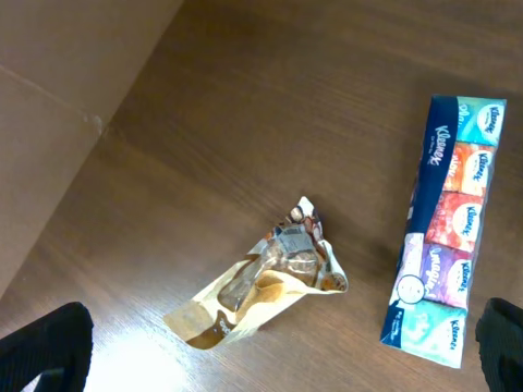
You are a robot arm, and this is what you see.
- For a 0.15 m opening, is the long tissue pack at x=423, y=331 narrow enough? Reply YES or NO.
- YES.
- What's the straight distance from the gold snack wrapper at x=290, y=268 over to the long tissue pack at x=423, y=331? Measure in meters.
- Approximately 0.145 m.
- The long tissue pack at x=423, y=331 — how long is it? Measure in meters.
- Approximately 0.264 m.
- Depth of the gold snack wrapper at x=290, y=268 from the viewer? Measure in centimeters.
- Approximately 38.3 cm.
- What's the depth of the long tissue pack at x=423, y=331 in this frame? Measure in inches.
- Approximately 12.8 in.
